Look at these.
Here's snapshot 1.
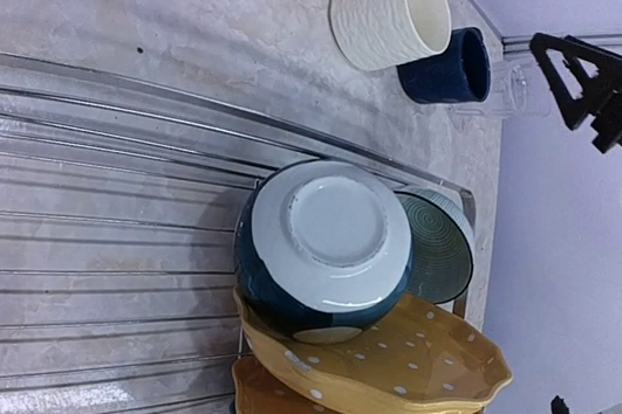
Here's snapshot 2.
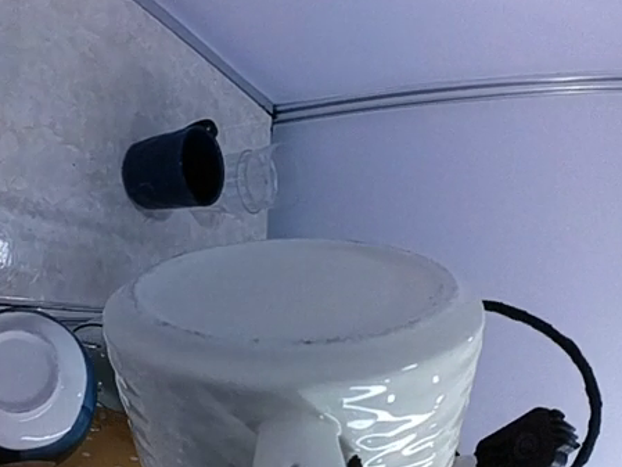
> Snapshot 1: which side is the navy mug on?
right
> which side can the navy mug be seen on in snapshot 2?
left
